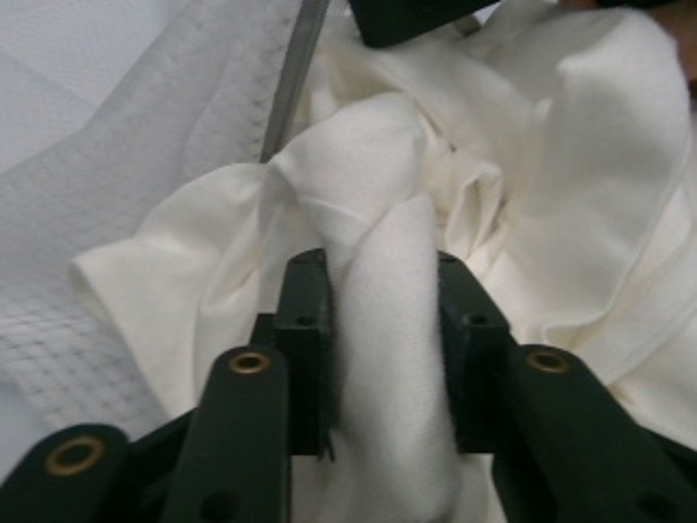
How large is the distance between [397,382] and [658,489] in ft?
0.12

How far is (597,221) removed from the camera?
11.2 centimetres

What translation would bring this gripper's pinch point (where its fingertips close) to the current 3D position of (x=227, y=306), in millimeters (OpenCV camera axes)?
(-35, 4, 7)

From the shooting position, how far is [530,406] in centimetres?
6.4

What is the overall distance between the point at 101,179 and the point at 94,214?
2.2 cm

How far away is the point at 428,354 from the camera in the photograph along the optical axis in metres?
0.08

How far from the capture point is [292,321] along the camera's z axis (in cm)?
7.9

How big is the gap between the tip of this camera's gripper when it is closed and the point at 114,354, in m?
0.10

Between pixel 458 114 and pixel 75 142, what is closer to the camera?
pixel 458 114

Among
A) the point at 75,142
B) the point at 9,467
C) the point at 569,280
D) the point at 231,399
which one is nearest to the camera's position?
the point at 231,399

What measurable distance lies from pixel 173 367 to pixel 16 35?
275mm

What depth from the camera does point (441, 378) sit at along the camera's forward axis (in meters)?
0.08

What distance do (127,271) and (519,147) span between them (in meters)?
0.11

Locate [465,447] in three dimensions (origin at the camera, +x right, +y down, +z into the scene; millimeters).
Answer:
(18, 29, 74)

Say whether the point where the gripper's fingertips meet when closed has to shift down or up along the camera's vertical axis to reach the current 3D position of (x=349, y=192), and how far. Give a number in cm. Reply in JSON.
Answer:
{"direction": "up", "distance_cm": 2.2}

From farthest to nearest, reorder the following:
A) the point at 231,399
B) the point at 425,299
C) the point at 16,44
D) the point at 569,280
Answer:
the point at 16,44 → the point at 569,280 → the point at 425,299 → the point at 231,399

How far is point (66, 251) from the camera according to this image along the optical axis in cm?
18.2

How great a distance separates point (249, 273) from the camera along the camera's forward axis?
12.3 centimetres

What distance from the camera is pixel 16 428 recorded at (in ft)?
0.47

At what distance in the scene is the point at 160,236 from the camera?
14.3cm

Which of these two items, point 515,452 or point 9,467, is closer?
point 515,452

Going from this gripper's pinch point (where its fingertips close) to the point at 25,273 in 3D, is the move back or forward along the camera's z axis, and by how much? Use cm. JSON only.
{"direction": "forward", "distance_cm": 6.1}

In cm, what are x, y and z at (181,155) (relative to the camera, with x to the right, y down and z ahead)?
(-7.8, -4.9, 21.6)

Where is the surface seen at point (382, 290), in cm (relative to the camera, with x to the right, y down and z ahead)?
(0.6, 0.5, 8.7)

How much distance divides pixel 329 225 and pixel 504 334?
0.04 metres

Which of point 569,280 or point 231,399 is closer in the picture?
point 231,399
